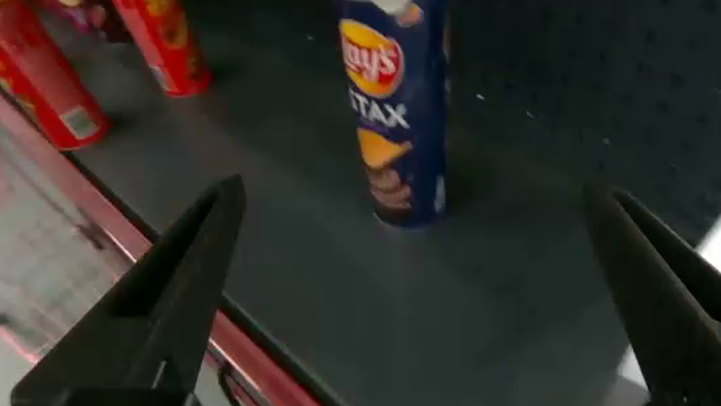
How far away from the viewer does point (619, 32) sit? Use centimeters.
The camera is 30.4 centimeters from point (619, 32).

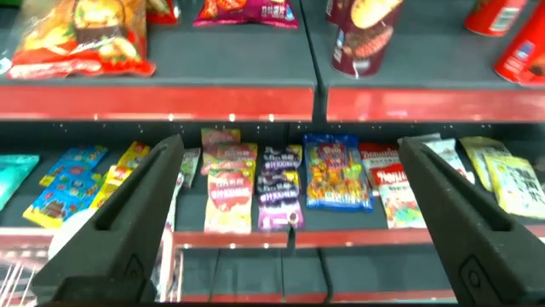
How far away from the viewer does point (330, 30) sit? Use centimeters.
The camera is 44.3 centimeters from point (330, 30).

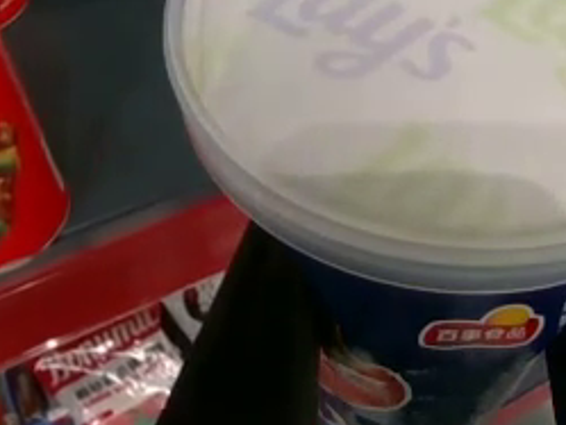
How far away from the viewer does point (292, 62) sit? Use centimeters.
The camera is 7.5 centimeters from point (292, 62).

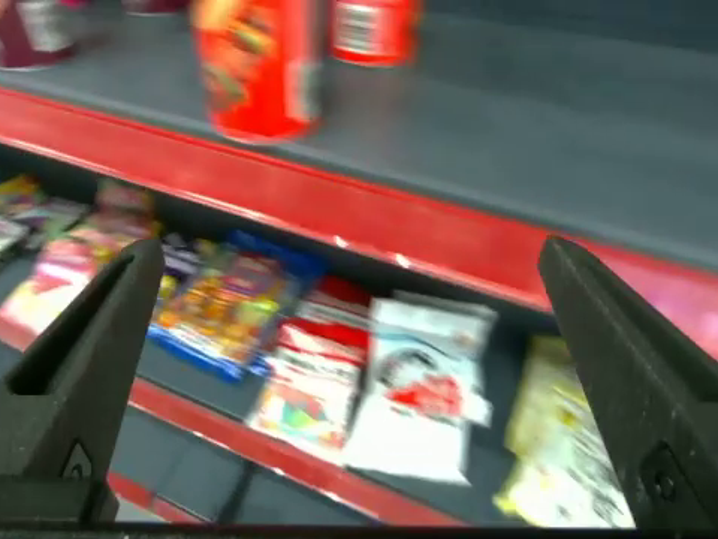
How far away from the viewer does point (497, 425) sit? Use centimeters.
The camera is 62.8 centimeters from point (497, 425).

